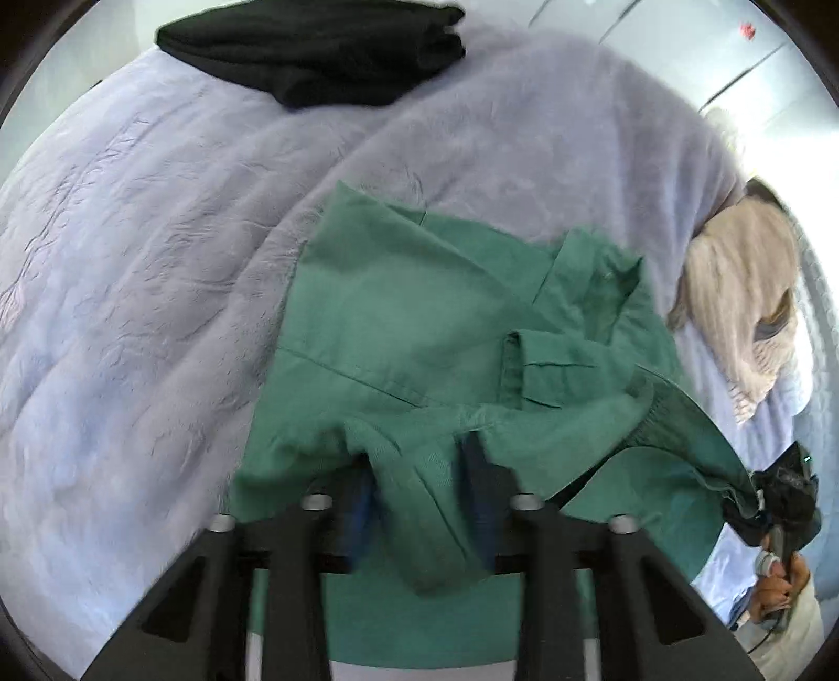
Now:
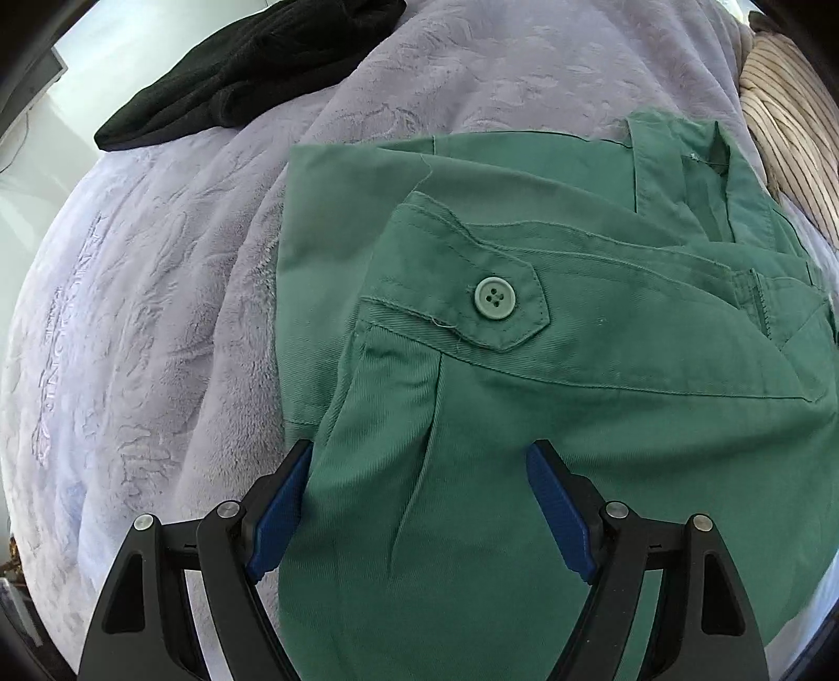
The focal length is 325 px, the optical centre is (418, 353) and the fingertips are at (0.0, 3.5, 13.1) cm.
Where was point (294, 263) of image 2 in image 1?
[313, 260]
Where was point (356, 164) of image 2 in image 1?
[373, 216]
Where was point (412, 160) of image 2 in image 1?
[406, 225]
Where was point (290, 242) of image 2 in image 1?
[315, 246]
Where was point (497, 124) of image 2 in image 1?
[470, 210]
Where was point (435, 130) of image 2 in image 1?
[429, 197]
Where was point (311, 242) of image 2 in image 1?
[328, 252]
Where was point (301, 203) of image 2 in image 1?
[332, 225]
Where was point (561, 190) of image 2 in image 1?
[487, 275]
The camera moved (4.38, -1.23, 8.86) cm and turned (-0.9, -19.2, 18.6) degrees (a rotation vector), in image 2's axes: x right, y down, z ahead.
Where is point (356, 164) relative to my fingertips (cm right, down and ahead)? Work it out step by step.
In image 1: (373, 216)
Lens distortion: noticeable, but triangulation still works here
Without the rotation = (373, 216) rotated by (0.9, 19.2, -18.6) degrees = (439, 216)
Shift in x = 439 − 356 = 83 px
Pixels from centre = 439 − 418 = 21 px
Depth = (focal length × move right − pixels from centre × move ahead) / shift = (325 × 4.38 − 21 × 8.86) / 83 = (1423.5 − 186.06) / 83 = 1237.44 / 83 = 14.9 cm
Right of the camera ≈ -3.3 cm
Down from the camera ≈ -10.1 cm
Offset = (right, down, depth) − fingertips = (-3.3, -10.1, 14.9) − (0.0, 3.5, 13.1) = (-3.3, -13.6, 1.8) cm
Is that point where the fingertips would close? no
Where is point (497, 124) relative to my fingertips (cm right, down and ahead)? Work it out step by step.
In image 1: (470, 210)
Lens distortion: too large to triangulate
Depth ≈ 18.5 cm
Right of the camera ≈ 5.6 cm
Down from the camera ≈ -16.4 cm
Offset = (right, down, depth) − fingertips = (5.6, -16.4, 18.5) − (0.0, 3.5, 13.1) = (5.6, -19.9, 5.4) cm
Is that point where the fingertips would close? no
